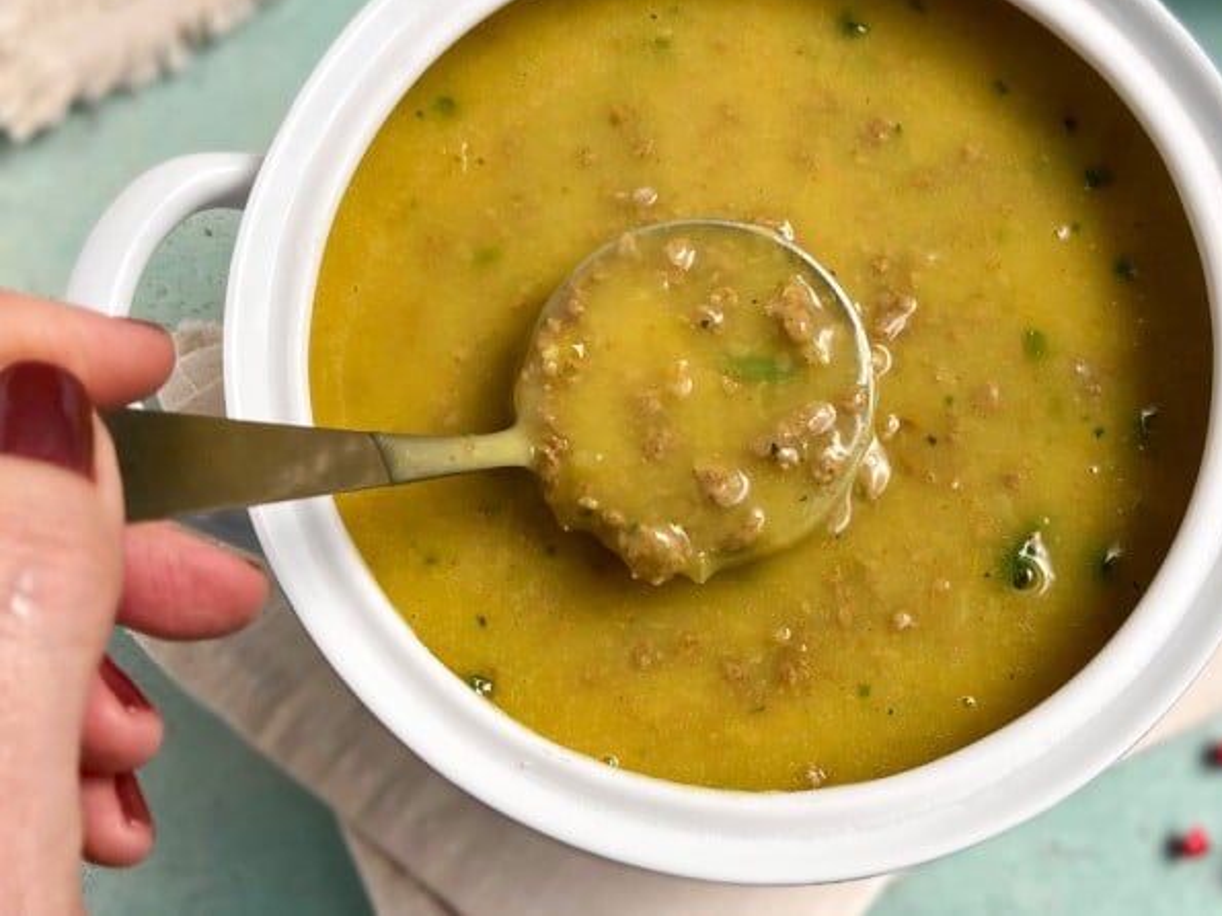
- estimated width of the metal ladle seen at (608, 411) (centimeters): 5.6
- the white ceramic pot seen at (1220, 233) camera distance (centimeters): 44.6
